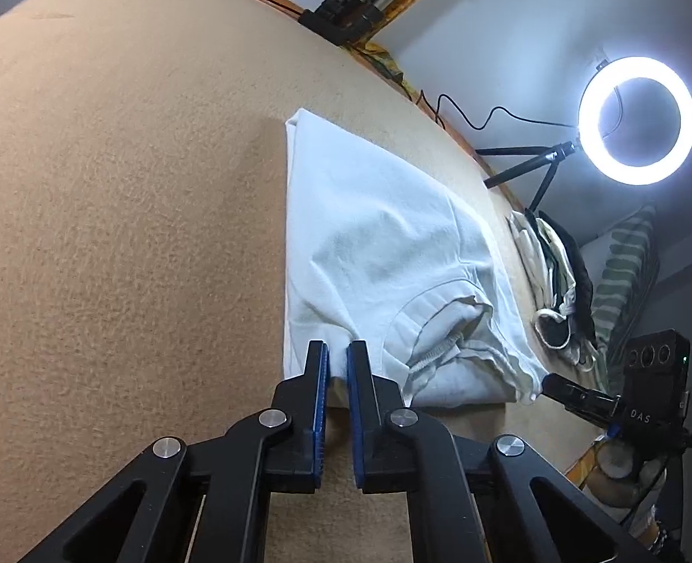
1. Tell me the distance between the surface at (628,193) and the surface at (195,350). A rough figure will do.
975 mm.
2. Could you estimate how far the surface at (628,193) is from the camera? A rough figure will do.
643 mm.
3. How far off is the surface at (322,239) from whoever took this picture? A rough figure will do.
159 mm.
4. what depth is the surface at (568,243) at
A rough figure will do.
443 mm.
